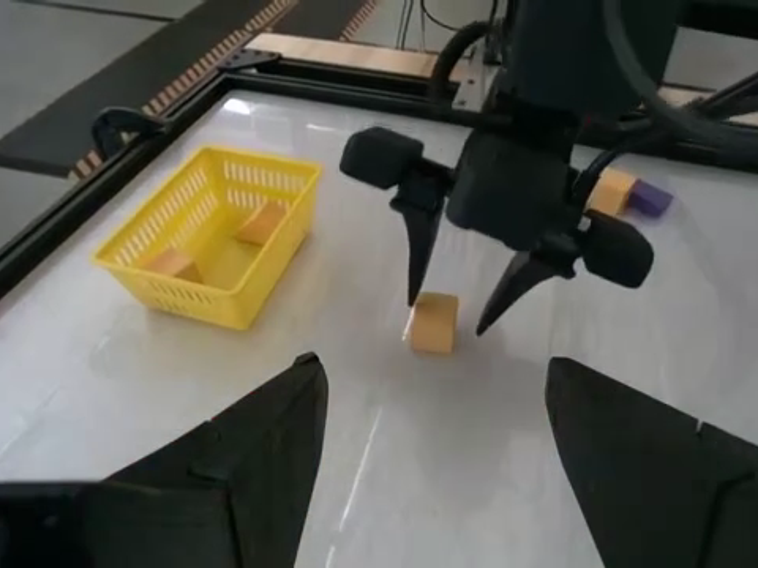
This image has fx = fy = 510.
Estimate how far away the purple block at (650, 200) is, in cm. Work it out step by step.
Physical size ≈ 3.8 cm
Edge pixels: (630, 191), (667, 209)
Size in the image = √((667 − 630)² + (209 − 191)²) = 41 px
Depth = focal length × physical size / size in the image = 510 × 3.8 / 41 = 47.3 cm
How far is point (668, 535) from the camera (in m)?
0.067
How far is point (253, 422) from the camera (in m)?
0.074
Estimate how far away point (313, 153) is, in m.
0.542
